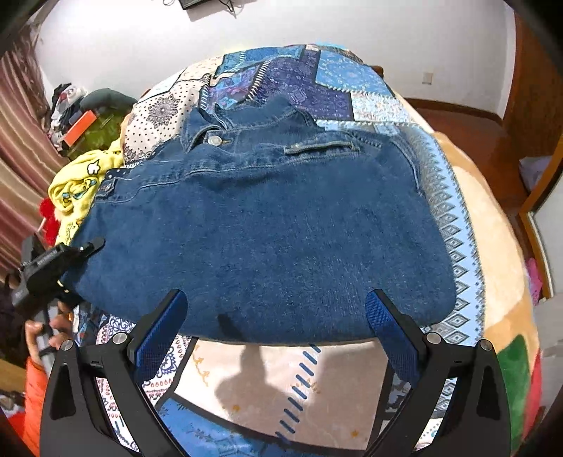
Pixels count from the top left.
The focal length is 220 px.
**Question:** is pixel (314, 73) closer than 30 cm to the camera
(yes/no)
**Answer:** no

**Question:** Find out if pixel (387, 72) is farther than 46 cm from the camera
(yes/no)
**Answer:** yes

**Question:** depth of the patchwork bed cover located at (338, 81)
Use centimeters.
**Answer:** Around 41.0 cm.

